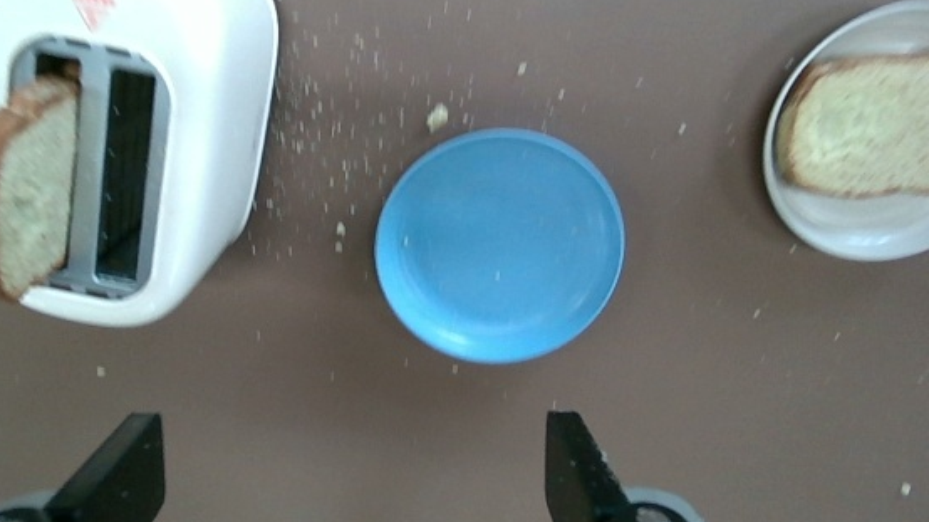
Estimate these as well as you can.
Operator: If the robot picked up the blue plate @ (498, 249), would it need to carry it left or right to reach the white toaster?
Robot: left
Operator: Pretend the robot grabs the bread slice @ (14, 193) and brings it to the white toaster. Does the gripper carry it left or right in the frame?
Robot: right
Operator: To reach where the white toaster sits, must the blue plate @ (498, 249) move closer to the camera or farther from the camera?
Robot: closer
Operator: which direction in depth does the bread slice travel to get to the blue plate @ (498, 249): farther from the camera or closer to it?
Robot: farther
